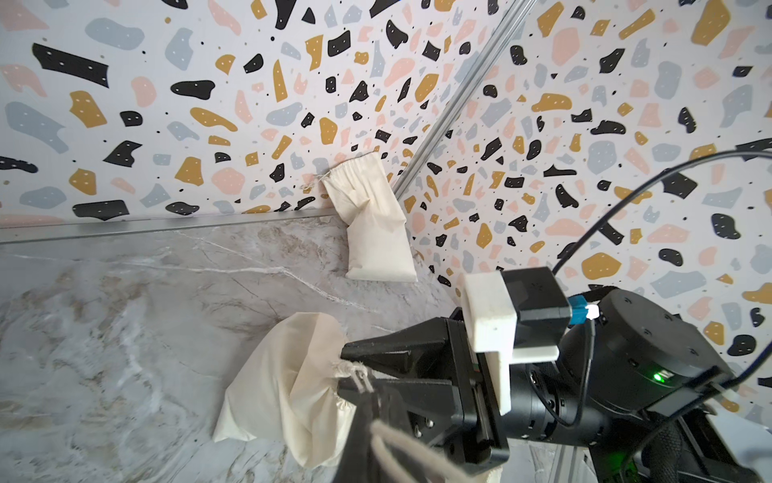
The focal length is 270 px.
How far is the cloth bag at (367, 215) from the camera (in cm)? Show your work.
Actual size: about 27.1 cm
Edges: (353, 158), (384, 281)
Apparent size = sqrt((384 - 353)^2 + (281 - 158)^2) = 127 px
Distance = focal length * actual size / apparent size = 270 * 27.1 / 127 = 57.6 cm
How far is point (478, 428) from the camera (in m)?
0.158
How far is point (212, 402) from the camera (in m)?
0.332
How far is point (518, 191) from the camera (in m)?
0.667
